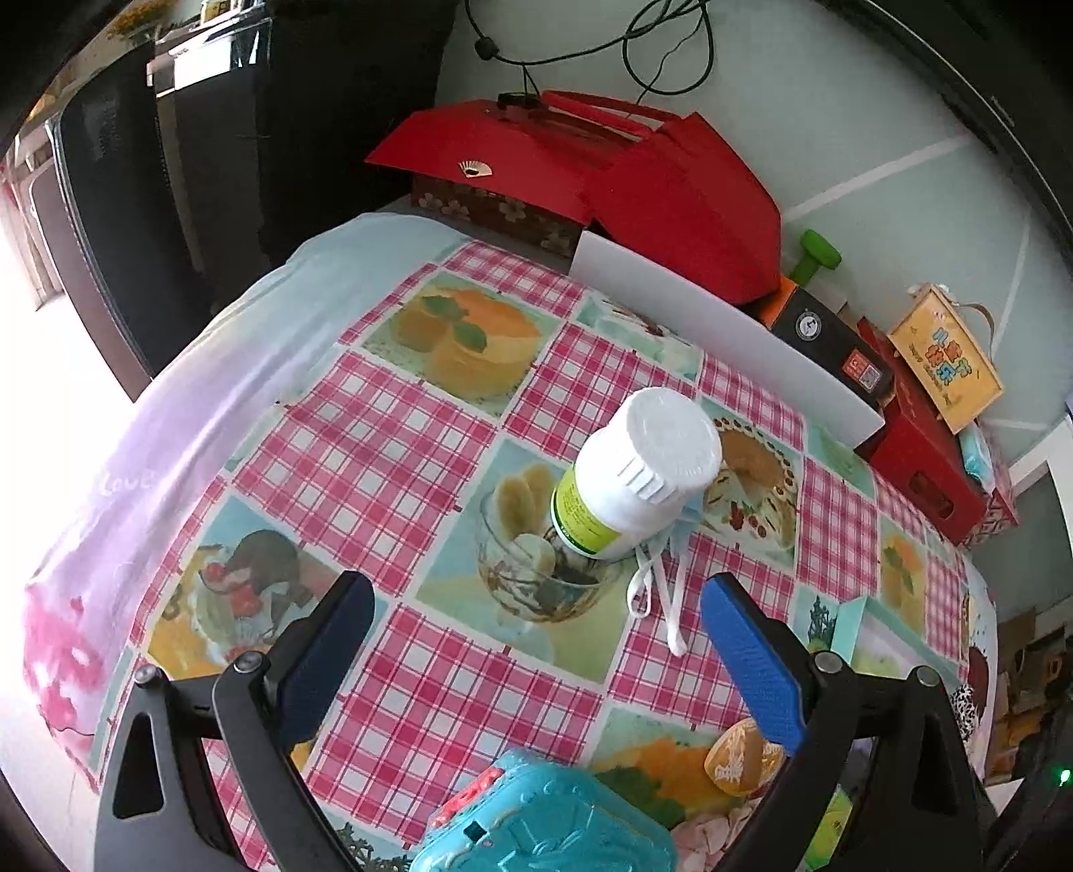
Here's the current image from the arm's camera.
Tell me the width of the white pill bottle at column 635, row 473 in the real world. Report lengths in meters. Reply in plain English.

The real-world width of the white pill bottle at column 635, row 473 is close to 0.054 meters.

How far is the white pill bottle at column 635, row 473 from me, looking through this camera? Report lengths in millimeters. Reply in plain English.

Measured from the camera, the white pill bottle at column 635, row 473 is 158 millimeters away.

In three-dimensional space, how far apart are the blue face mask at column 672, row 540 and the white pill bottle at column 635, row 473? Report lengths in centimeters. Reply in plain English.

A string stretched from the blue face mask at column 672, row 540 to the white pill bottle at column 635, row 473 would measure 11.1 centimeters.

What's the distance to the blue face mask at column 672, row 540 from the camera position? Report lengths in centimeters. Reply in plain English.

Looking through the camera, the blue face mask at column 672, row 540 is about 24.8 centimeters away.

